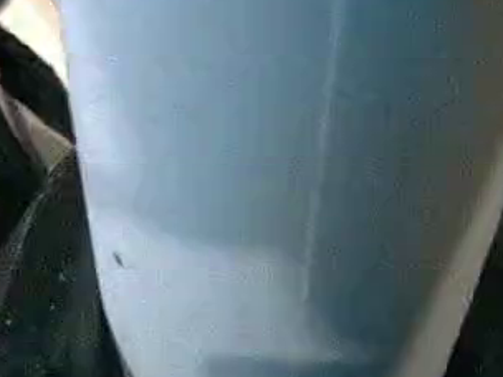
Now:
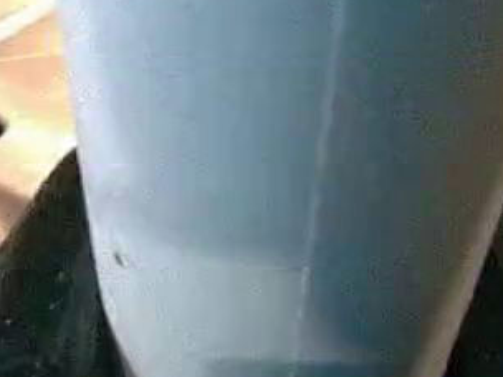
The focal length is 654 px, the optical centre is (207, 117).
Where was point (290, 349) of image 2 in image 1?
moved
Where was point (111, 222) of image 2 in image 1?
on the gripper
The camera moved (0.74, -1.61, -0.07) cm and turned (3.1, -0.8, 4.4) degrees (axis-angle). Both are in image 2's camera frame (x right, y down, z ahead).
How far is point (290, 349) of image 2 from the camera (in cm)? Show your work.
Same point in image 1: it moved, so can't triangulate
Estimated depth: about 6.1 cm
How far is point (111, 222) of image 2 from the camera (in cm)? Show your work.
Same point in image 1: it moves with the camera, so can't triangulate
Estimated depth: about 6.3 cm
